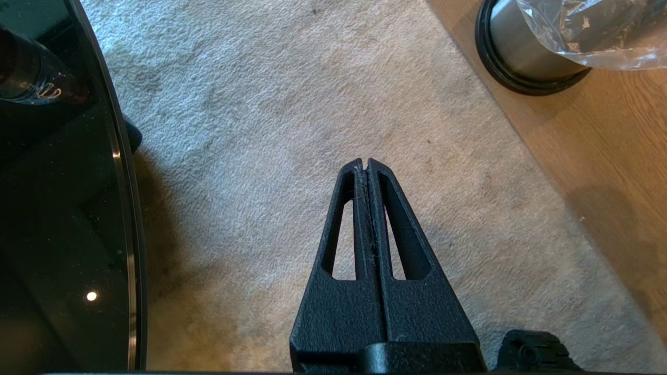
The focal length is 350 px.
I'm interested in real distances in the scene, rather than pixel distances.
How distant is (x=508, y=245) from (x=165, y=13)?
762 mm

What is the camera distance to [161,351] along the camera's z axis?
0.63m

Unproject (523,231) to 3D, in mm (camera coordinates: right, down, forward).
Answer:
(347, 81, 647)

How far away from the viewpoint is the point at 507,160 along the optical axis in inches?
25.66

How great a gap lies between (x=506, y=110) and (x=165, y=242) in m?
0.67

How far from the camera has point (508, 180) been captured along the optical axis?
0.65 metres

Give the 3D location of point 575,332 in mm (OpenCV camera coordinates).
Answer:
(441, 265, 639)

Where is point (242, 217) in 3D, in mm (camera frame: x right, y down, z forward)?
(-164, 55, 644)

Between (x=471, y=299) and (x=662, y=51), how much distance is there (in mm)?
451

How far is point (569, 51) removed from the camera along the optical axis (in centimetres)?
39.4

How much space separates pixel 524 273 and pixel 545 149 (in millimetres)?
232

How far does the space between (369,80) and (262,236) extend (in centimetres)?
34.6

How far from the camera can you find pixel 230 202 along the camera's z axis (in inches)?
25.39

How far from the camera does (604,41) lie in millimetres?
377

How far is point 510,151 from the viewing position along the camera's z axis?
0.65 metres

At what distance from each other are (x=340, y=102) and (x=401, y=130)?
0.398 feet

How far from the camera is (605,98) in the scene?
0.66 m

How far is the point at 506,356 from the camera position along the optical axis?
1.959ft
